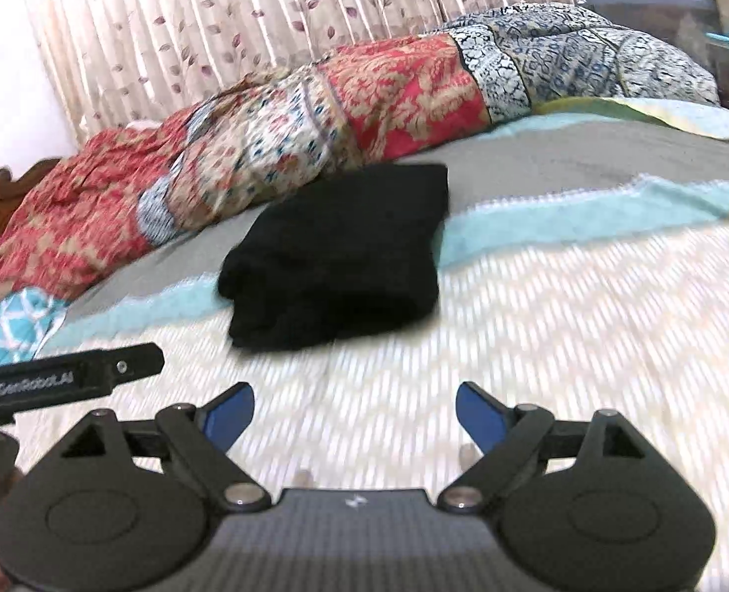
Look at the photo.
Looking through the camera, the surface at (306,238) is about 0.287 m away.
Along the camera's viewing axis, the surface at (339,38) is 0.952 m out.
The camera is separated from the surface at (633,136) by 0.358 m.
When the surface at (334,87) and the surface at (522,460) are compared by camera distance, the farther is the surface at (334,87).
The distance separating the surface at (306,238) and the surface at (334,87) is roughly 0.357 m.
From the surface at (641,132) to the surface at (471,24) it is 0.354 m.
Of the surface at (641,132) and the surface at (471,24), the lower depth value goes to the surface at (641,132).
